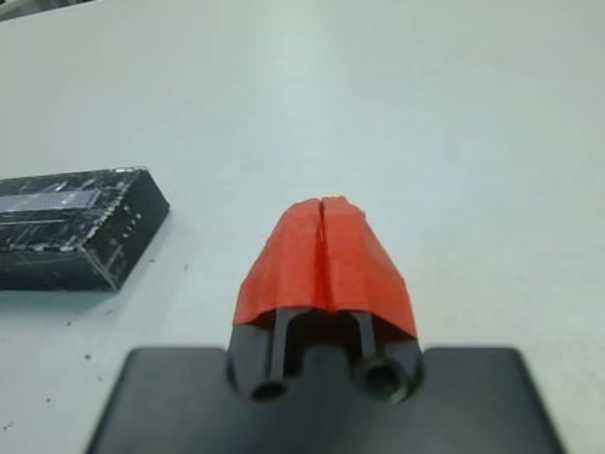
spatial distance the box at x=33, y=230 to the spot at pixel x=598, y=116	25.0 cm
distance camera to the box at x=33, y=230	18.2 cm
depth at the spot at pixel x=517, y=314	12.2 cm
the spot at pixel x=286, y=124 depth estimate	25.4 cm
nearest pick (the spot at pixel x=598, y=116, the spot at pixel x=6, y=359)	the spot at pixel x=6, y=359
far object the spot at pixel x=483, y=162 vs the spot at pixel x=417, y=103	the spot at pixel x=417, y=103
